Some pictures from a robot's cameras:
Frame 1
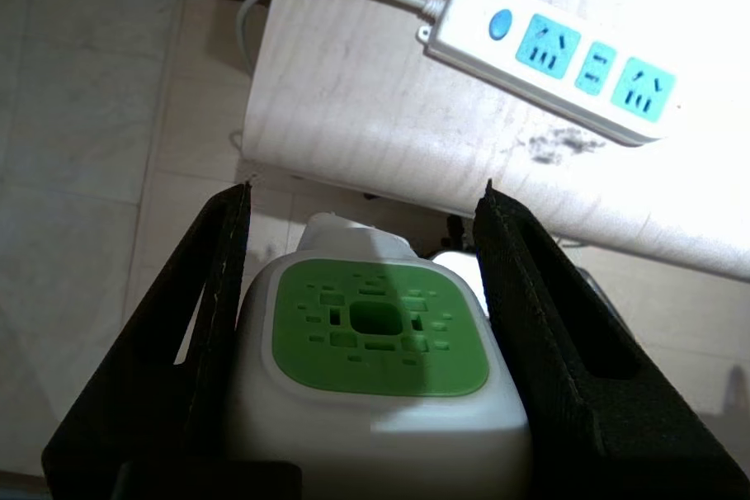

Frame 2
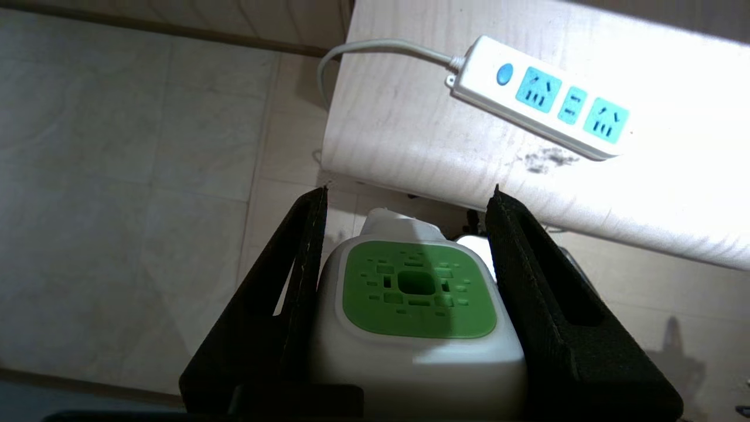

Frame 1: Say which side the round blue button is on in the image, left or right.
right
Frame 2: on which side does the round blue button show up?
right
